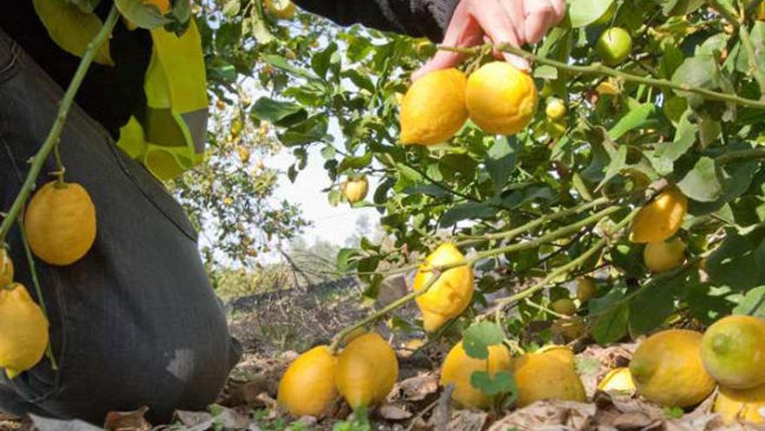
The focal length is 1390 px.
### Measure the width of the fallen lemon @ (443, 287) from the image.
0.2 feet

### Quick question, how long is the fallen lemon @ (443, 287)?
0.3 feet

### Give an estimate of the overall length of the lemon stem @ (38, 290).
0.5 feet

### Depth-wise, the yellow safety vest or the lemon stem @ (38, 290): which comes first?
The lemon stem

### would the lemon on the ground @ (671, 369) be more than 0.47 feet across
Nope

